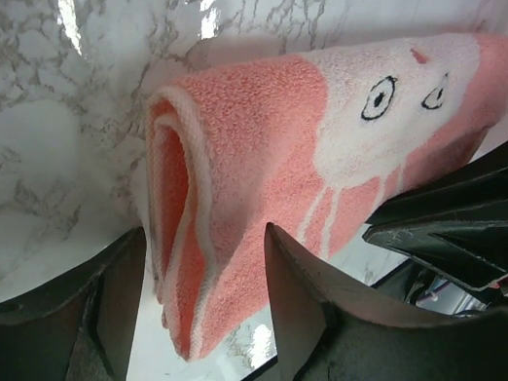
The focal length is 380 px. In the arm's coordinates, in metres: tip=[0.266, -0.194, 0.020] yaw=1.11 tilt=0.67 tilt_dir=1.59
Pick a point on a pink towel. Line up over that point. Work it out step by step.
Pink towel: pixel (299, 142)
Going straight down, the gripper lands at: (201, 235)
Gap right in the picture ≈ 0.035 m
Gap up in the picture ≈ 0.035 m
Picture right, in the arm's axes = (cos(yaw), sin(yaw)) = (cos(1.11), sin(1.11)) = (0.445, 0.896)
Picture up, in the arm's axes = (-sin(yaw), cos(yaw)) = (-0.896, 0.445)
Move = gap right * picture right + gap up * picture up = 0.035 * (0.445, 0.896) + 0.035 * (-0.896, 0.445) = (-0.016, 0.047) m
Target = tip + move = (0.266, -0.194) + (-0.016, 0.047) = (0.250, -0.147) m
Distance to move = sqrt((-0.016)^2 + 0.047^2) = 0.050 m
Already lined up (within 0.02 m)? 0.050 >= 0.02, so no
